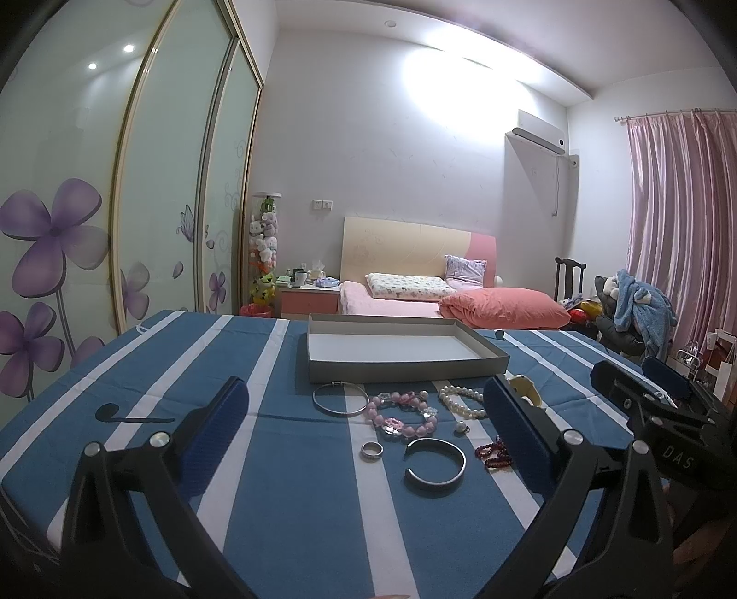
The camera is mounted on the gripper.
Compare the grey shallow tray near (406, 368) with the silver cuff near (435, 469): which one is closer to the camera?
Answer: The silver cuff.
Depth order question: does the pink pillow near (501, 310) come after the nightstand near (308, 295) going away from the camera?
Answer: No.
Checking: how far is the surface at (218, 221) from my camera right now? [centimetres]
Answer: About 165.9 cm.
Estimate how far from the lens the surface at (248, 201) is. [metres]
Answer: About 2.160 m.
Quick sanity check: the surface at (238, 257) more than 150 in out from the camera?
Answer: No.
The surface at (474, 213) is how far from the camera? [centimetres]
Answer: About 251.0 cm.
